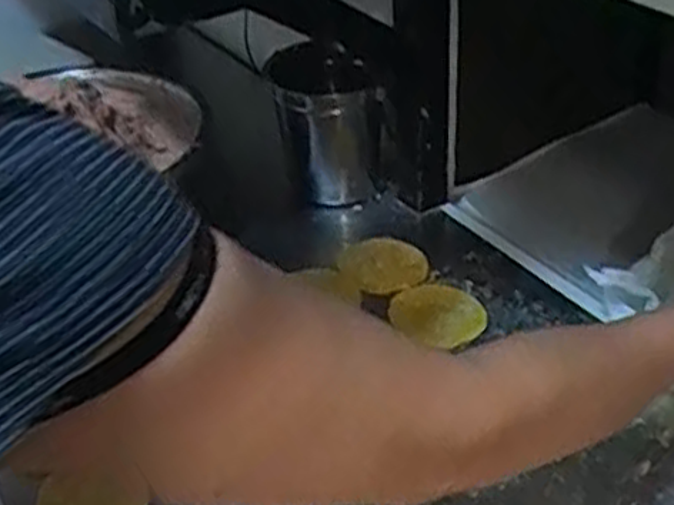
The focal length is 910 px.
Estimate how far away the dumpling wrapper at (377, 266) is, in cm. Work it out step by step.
Edge pixels: (337, 266), (429, 266)
Physical size ≈ 8.6 cm
Apparent size = 429 − 337 = 92 px
Distance from the camera = focal length × physical size / apparent size = 910 × 8.6 / 92 = 85.1 cm
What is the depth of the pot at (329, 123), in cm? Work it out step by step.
Edge pixels: (307, 40), (359, 204)
Physical size ≈ 17.2 cm
Apparent size = √((359 − 307)² + (204 − 40)²) = 172 px
Distance from the camera = focal length × physical size / apparent size = 910 × 17.2 / 172 = 91.0 cm
